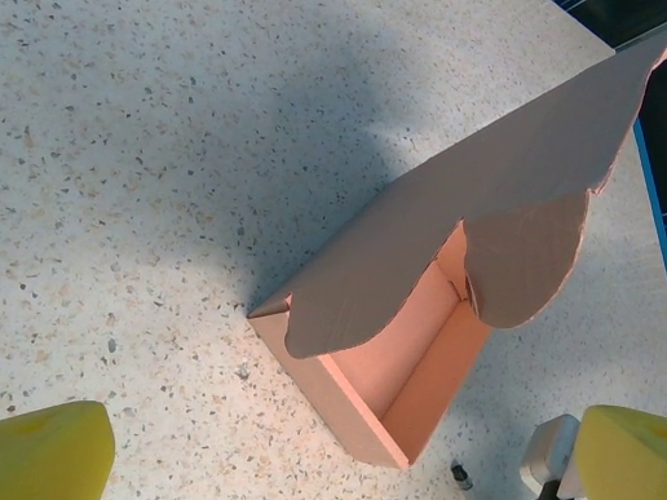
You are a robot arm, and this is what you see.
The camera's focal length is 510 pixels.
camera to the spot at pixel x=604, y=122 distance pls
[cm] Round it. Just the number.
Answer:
16
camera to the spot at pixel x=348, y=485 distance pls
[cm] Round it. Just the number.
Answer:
27
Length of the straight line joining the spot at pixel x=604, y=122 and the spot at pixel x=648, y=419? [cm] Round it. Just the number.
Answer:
11
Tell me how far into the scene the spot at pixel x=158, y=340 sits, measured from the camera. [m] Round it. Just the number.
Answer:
0.23
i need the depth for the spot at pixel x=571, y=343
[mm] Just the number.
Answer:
462
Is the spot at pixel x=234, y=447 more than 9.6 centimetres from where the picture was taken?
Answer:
Yep.
